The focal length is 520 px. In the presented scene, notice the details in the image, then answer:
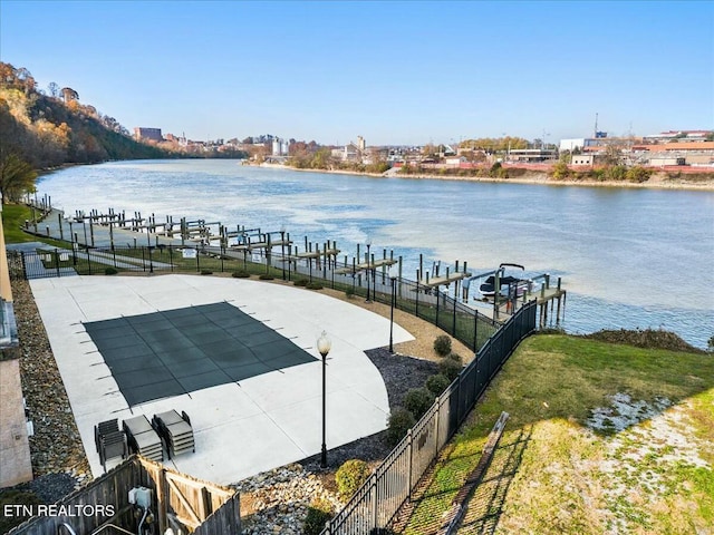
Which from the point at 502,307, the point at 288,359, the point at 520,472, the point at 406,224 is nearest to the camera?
the point at 520,472

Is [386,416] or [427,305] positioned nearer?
[386,416]

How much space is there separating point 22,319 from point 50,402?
7141 millimetres

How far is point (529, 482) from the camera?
8.24 m

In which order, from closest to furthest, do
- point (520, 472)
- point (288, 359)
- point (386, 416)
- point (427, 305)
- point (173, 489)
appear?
1. point (173, 489)
2. point (520, 472)
3. point (386, 416)
4. point (288, 359)
5. point (427, 305)

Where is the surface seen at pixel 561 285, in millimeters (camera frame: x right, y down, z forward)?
(12999, 1169, 32844)

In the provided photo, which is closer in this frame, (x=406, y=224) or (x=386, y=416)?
(x=386, y=416)

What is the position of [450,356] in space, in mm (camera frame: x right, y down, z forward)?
(2592, 2467, 14391)

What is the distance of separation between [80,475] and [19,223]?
47040mm

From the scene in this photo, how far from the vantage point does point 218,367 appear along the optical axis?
45.5 feet

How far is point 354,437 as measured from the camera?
10477 mm

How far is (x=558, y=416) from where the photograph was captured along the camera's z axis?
10.2m

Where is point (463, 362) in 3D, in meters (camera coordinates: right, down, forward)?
(3.13, 2.80, 15.21)

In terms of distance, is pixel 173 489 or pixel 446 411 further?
pixel 446 411

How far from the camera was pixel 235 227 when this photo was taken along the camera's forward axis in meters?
55.2

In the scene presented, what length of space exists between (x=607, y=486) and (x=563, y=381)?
13.4ft

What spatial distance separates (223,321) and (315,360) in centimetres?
461

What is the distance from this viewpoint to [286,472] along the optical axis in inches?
363

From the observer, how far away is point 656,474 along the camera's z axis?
8188mm

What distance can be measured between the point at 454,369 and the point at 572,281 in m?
23.8

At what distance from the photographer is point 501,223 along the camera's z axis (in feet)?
195

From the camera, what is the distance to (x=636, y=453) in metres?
8.77

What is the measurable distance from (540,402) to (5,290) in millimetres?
13392
